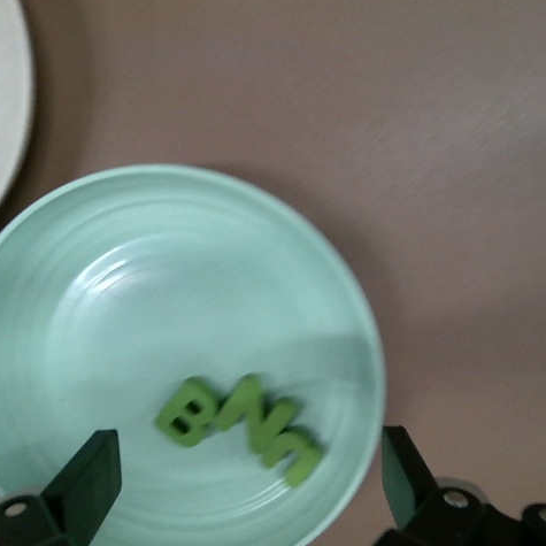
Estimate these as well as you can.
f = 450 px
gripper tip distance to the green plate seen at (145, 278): 0.095 m.
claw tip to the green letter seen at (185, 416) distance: 0.065 m.
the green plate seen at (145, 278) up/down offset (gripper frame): 0.050 m up.
